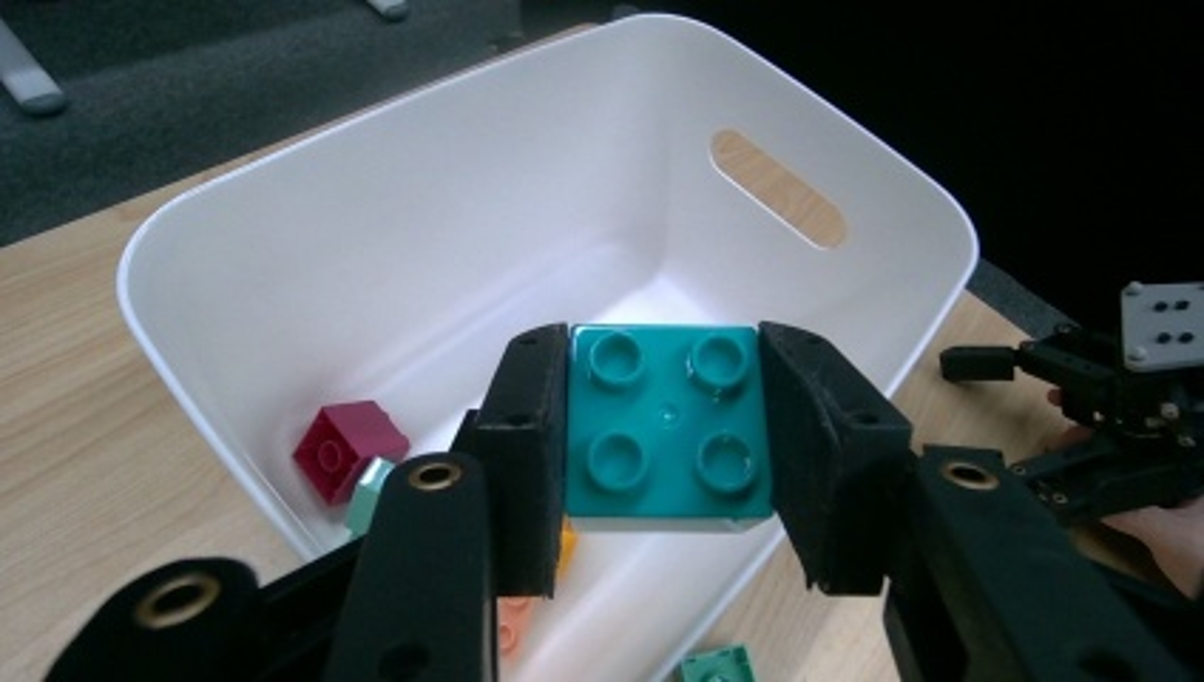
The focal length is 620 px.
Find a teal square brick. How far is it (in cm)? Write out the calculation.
Pixel: (665, 467)
Endpoints: (668, 328), (668, 527)
Apparent size = 527 − 328 = 199 px
Actual size ≈ 3.3 cm
Distance from the camera = focal length × actual size ÷ apparent size = 620 × 3.3 ÷ 199 = 10.3 cm
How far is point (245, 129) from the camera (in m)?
1.228
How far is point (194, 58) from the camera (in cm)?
130.0
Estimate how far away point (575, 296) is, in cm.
35.8
